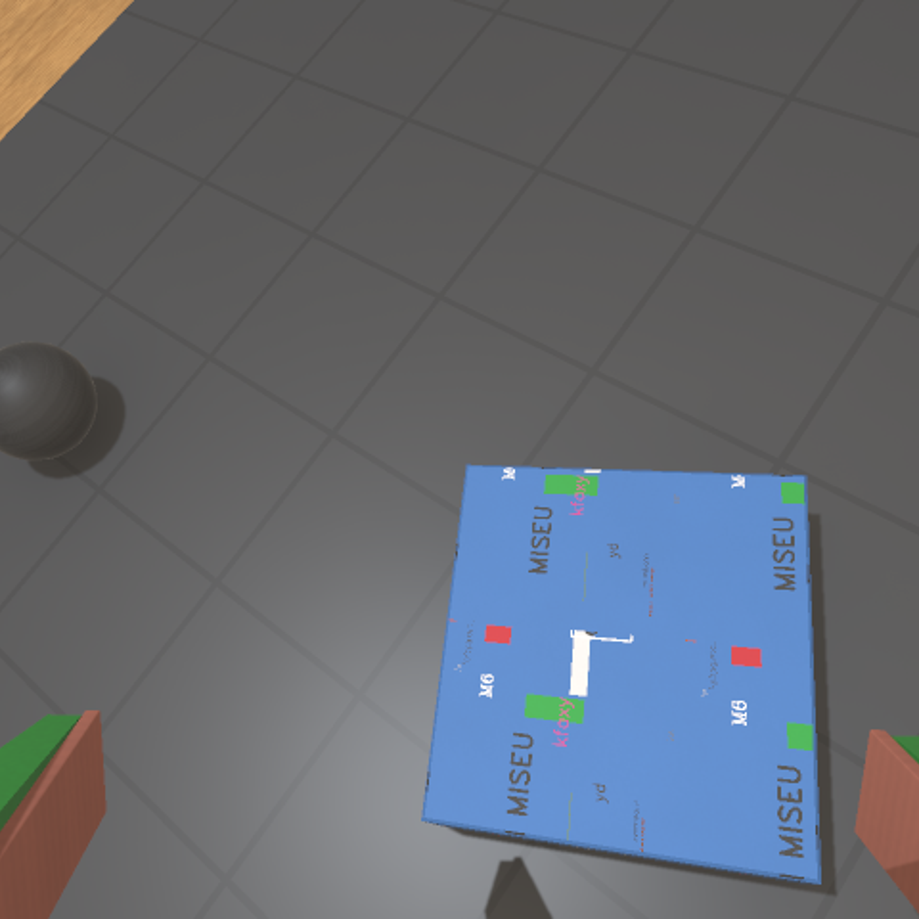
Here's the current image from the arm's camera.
The axial distance from the jaws to the box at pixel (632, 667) is 95 millimetres.
The hand-frame displacement from the fingertips to the ball is 126 millimetres to the left, 15 millimetres up and 179 millimetres forward.
The distance separating the spot at pixel (525, 251) from the fingertips is 219 millimetres.
The fingertips would draw level with the spot at pixel (523, 429) after a forward move of 168 millimetres.
Centering the tool tip on the box calls for a sideways translation of 44 millimetres to the right.
The displacement from the fingertips to the spot at pixel (263, 190) in the end-effector frame is 63 millimetres to the left, 84 millimetres up and 257 millimetres forward.
According to the wrist camera, the spot at pixel (523, 429) sits relative to the claw's center line at 8 millimetres up.
